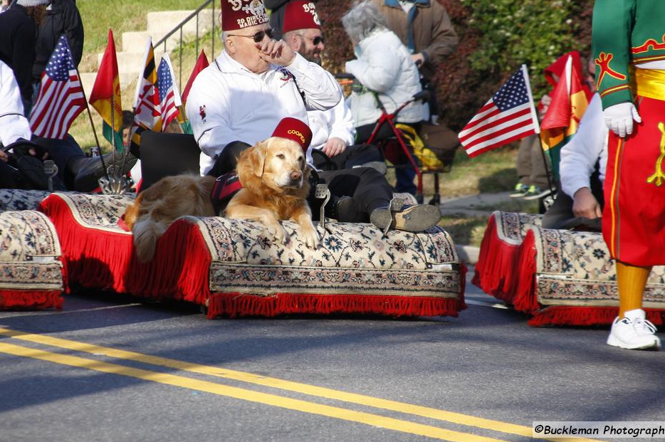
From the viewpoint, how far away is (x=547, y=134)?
17039mm

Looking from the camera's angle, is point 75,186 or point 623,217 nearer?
point 623,217

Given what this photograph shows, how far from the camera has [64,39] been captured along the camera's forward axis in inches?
738

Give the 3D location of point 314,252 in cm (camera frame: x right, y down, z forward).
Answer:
(-10, 17, 1237)

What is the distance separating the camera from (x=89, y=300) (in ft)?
43.6

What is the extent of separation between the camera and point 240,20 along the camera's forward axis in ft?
46.3

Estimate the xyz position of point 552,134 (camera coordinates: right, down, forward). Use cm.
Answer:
(166, -66, 1701)

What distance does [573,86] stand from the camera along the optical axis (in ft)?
55.3

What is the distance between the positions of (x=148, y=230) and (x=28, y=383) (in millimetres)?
4558

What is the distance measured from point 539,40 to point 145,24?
10.4 m

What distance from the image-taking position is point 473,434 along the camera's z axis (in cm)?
740

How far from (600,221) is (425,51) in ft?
33.6

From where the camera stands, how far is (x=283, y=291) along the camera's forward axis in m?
12.1

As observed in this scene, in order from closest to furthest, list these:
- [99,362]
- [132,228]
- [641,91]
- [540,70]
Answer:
[99,362] < [641,91] < [132,228] < [540,70]

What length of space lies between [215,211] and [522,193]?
44.7 ft

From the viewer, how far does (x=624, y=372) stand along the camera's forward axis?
987 centimetres

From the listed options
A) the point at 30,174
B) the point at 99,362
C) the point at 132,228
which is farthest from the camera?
the point at 30,174

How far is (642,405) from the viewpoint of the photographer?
8.59 m

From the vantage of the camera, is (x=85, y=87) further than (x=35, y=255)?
Yes

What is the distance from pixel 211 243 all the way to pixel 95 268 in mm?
1821

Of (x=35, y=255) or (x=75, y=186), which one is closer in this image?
(x=35, y=255)

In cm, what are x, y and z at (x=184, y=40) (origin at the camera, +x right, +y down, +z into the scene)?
(-239, -293, 3646)

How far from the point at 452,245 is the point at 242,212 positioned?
4.32 feet
